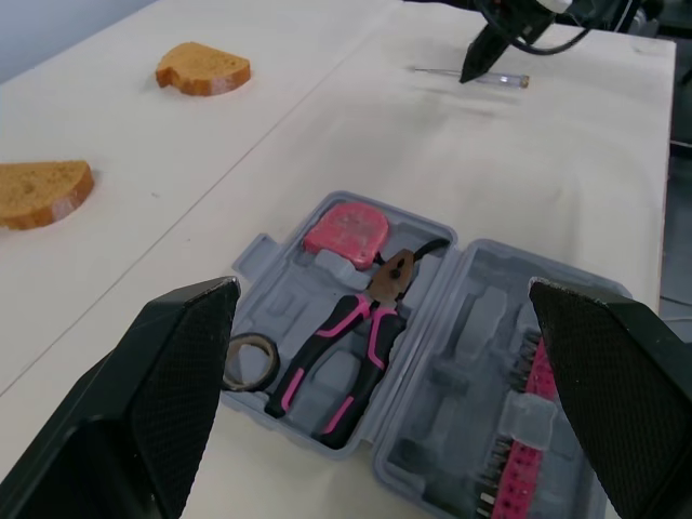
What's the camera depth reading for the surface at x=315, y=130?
Estimated at 472 mm.
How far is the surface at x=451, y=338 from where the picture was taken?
About 288 mm from the camera.
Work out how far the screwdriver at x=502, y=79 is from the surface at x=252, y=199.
Estimated: 346 mm.
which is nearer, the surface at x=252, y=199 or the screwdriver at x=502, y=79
Going with the surface at x=252, y=199.
